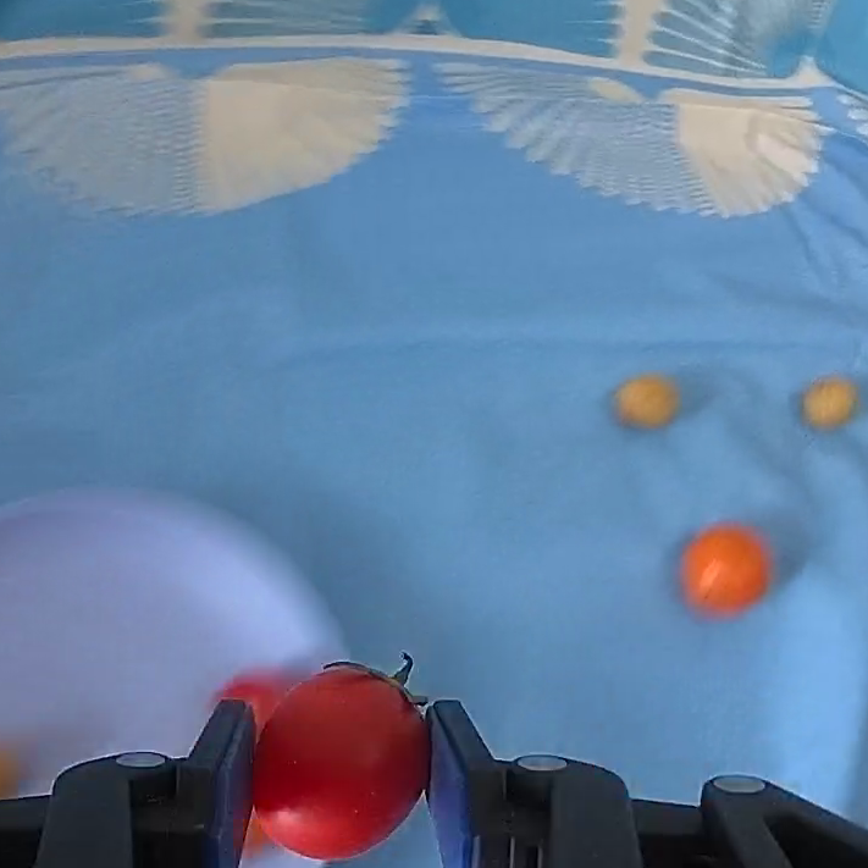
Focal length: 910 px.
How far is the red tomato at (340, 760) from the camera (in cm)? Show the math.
True span ≈ 3.1 cm
Edges: (340, 665), (340, 858)
Span in the image = 858 - 665 = 193 px
Distance from the camera = focal length · true span / span in the image = 910 · 3.1 / 193 = 14.6 cm
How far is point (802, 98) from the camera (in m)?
0.55
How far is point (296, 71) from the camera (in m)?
0.51
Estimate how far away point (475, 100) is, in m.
0.52
